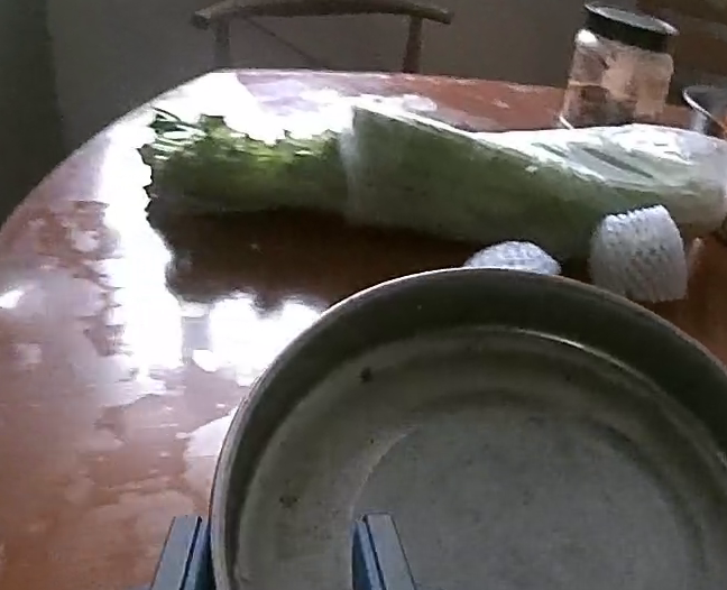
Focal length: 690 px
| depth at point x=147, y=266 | 16.3 in |
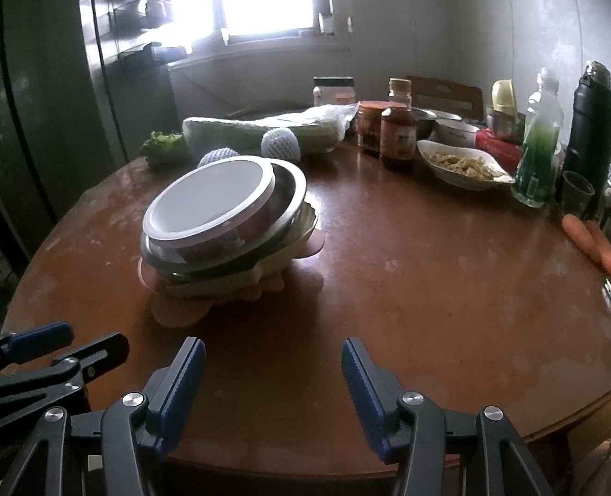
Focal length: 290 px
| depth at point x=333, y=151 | 20.8 in |
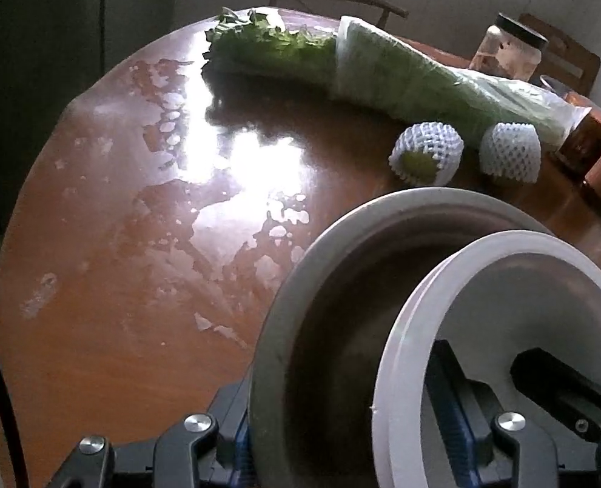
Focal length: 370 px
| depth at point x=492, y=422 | 2.8 in |
